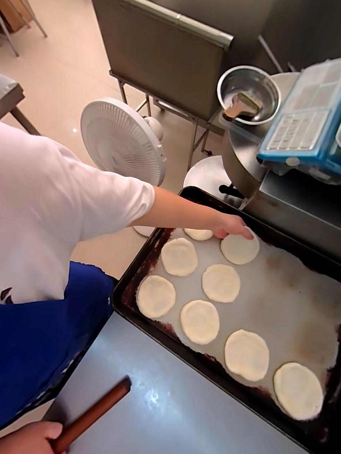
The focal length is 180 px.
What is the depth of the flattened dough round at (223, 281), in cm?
50.7
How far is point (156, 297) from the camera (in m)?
0.489
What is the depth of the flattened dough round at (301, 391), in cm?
43.1
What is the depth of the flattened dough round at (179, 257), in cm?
52.5
